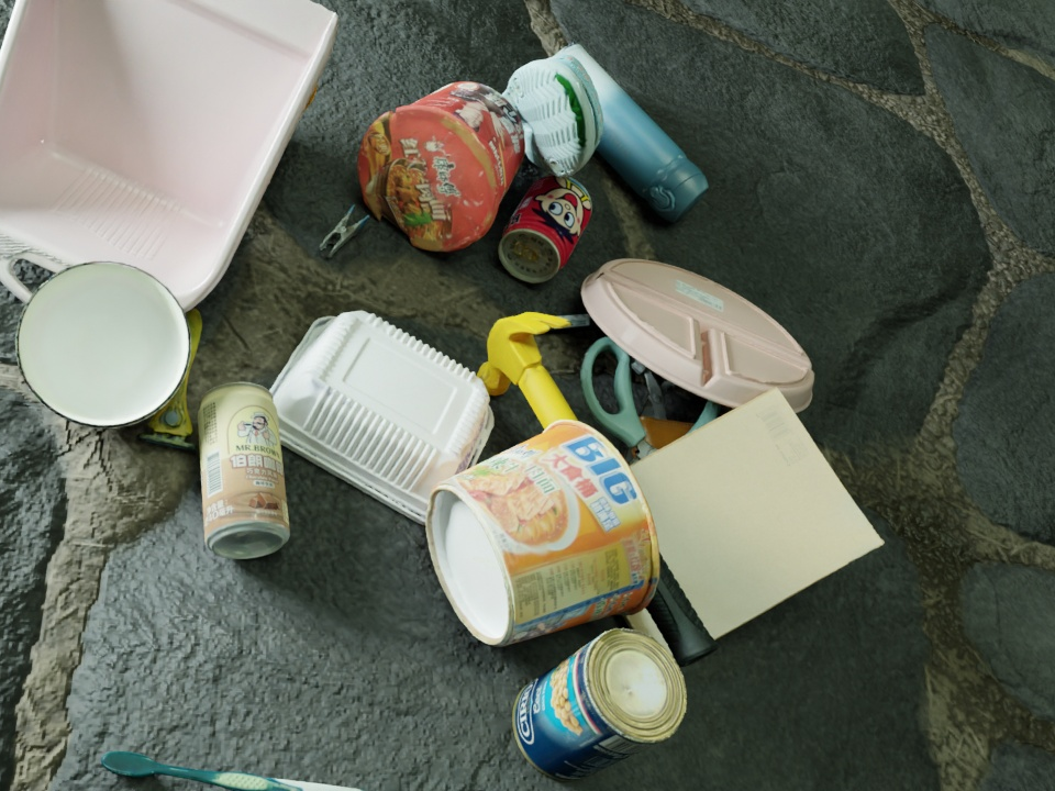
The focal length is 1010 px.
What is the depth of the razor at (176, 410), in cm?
76.5
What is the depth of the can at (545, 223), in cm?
95.3
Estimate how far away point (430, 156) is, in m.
0.866
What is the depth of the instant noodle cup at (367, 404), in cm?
79.3
